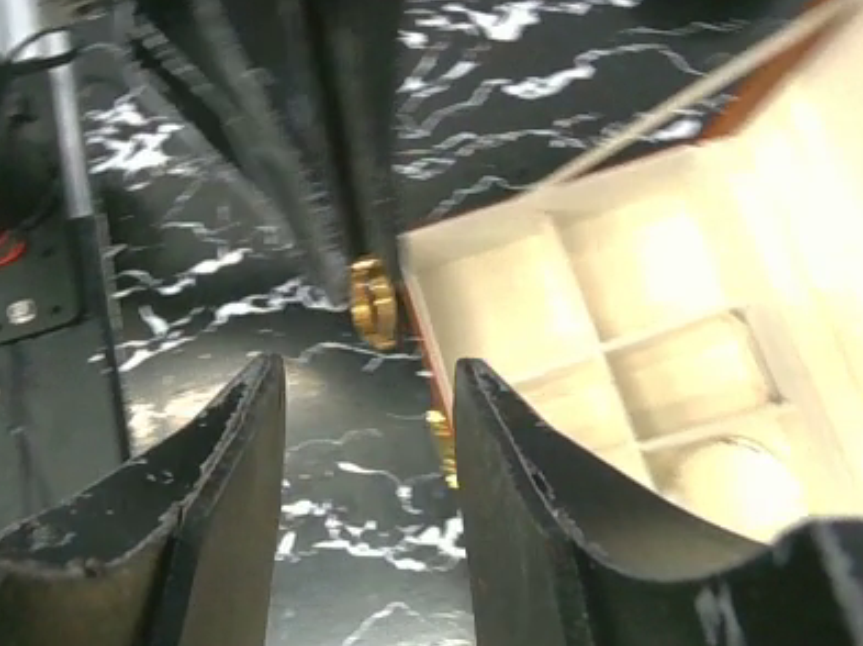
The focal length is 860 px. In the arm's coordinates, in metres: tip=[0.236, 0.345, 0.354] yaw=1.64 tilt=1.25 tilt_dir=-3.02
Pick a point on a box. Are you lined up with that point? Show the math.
Box: at (800, 313)
Going straight down, the gripper lands at: (463, 528)
Offset right in the image ≈ 0.169 m
Offset up in the image ≈ 0.092 m
Image right, in the arm's axes = (cos(yaw), sin(yaw)) = (cos(1.64), sin(1.64)) = (-0.069, 0.998)
Image up, in the arm's axes = (-sin(yaw), cos(yaw)) = (-0.998, -0.069)
Move = offset right × image right + offset up × image up = 0.169 × (-0.069, 0.998) + 0.092 × (-0.998, -0.069) = (-0.103, 0.162) m
New position = tip + move = (0.236, 0.345) + (-0.103, 0.162) = (0.133, 0.507) m
Distance to move = √((-0.103)² + 0.162²) = 0.192 m
Lined up (within 0.02 m)? 0.192 ≥ 0.02, so no
